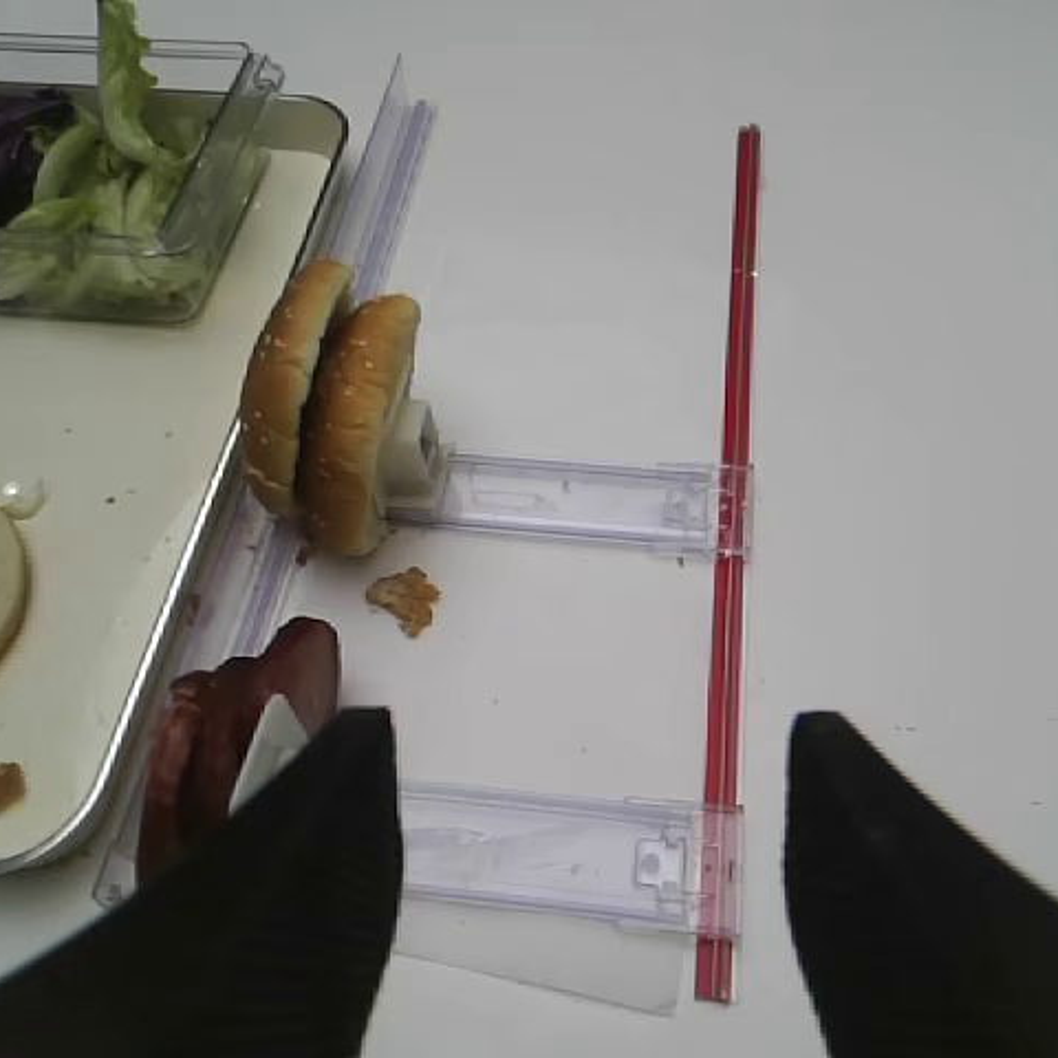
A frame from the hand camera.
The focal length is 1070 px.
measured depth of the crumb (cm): 38.0
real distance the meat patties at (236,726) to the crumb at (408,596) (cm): 9.4
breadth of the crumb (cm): 2.5
